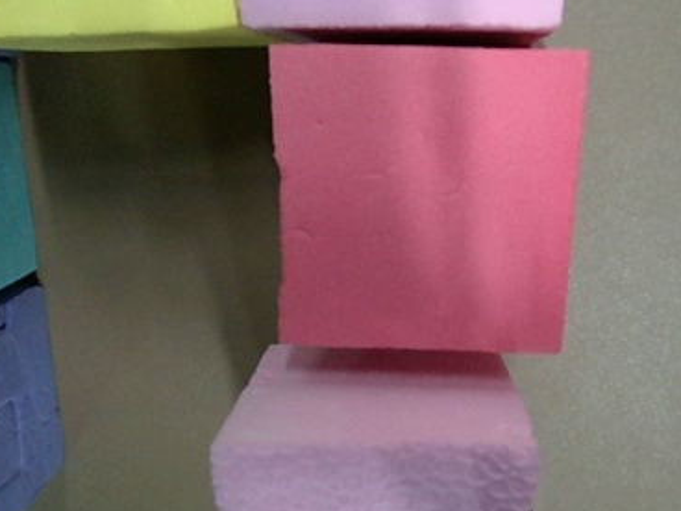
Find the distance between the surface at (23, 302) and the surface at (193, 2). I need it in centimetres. 11.3
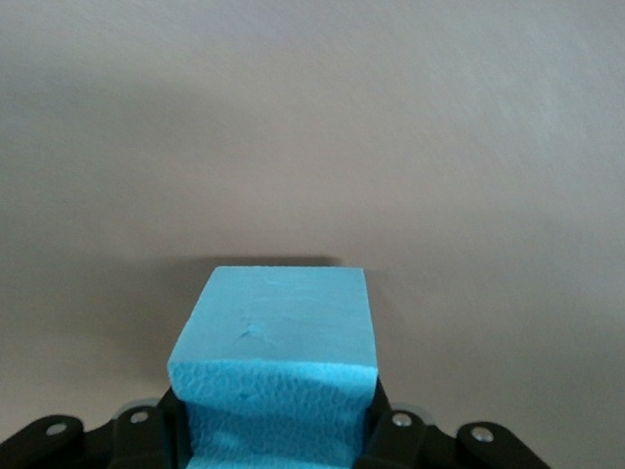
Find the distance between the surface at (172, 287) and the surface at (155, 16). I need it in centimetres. 10.7
